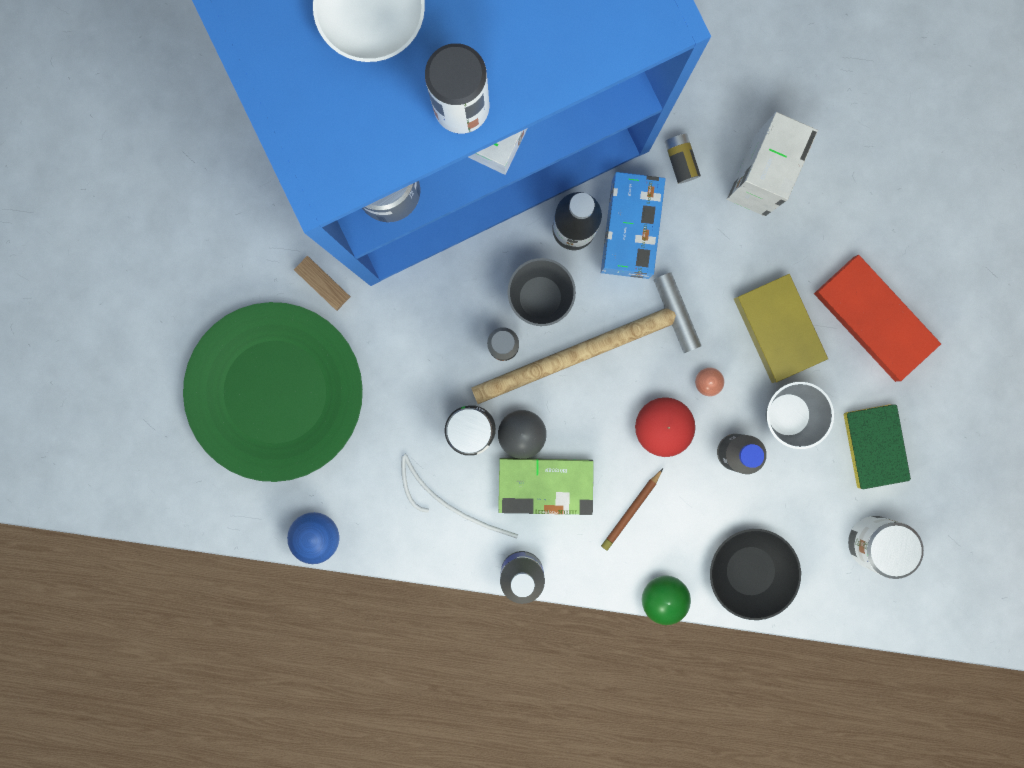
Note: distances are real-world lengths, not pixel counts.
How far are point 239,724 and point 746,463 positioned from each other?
4.574 ft

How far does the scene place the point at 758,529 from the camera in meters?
1.860

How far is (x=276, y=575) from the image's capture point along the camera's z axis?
8.937ft

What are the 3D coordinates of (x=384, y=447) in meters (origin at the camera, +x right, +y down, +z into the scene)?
(-0.177, 0.088, 1.903)

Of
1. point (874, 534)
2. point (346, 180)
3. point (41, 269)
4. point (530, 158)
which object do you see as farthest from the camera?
point (41, 269)

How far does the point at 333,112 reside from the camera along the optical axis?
1306 millimetres

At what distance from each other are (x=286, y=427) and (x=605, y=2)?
0.831 metres

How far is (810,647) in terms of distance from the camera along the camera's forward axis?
272.0 centimetres

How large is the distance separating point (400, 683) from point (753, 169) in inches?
55.34

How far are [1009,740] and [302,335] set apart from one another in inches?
66.94

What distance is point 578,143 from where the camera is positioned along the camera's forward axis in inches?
62.95

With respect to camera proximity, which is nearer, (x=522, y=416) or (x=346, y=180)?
(x=346, y=180)

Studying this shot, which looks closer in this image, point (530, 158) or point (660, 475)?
point (530, 158)

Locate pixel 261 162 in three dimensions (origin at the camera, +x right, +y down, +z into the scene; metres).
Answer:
(-0.348, -0.308, 1.909)

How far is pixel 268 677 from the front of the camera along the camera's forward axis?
2.721m

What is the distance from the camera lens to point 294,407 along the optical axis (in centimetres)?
190.0

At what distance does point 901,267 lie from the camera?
190.5 centimetres
